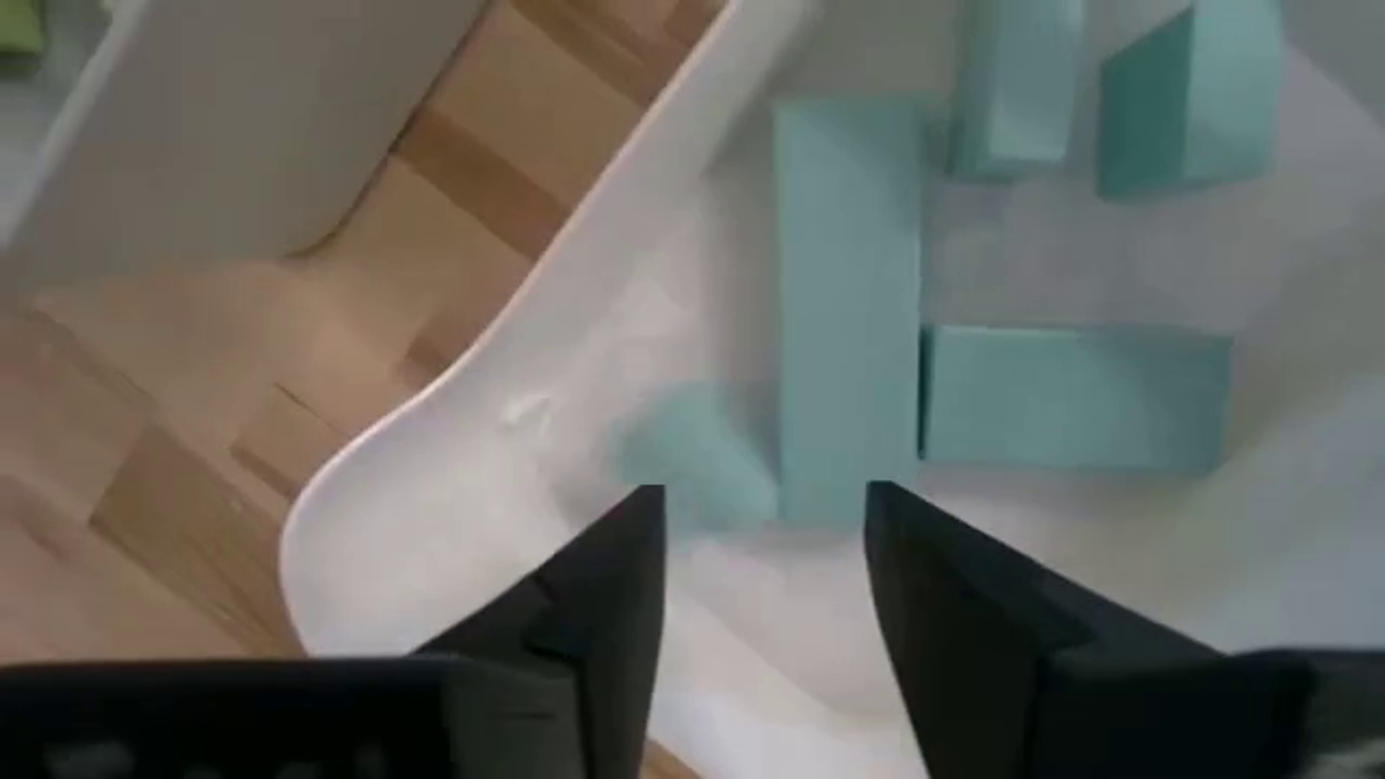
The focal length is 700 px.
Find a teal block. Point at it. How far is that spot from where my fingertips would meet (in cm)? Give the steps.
Where the fingertips would meet: at (773, 511), depth ≈ 10.9 cm
Teal block: at (1054, 399), depth ≈ 14.7 cm
Ahead = object depth - fingertip depth = 14.7 - 10.9 = 3.8 cm
Right of the fingertips ≈ 6.3 cm
Down from the fingertips ≈ -1.7 cm
Distance = sqrt(ahead^2 + right^2 + down^2) = sqrt(3.8^2 + 6.3^2 + (-1.7)^2) = 7.6 cm
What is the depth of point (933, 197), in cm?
15.6
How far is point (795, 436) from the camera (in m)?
0.15
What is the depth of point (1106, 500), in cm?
16.1
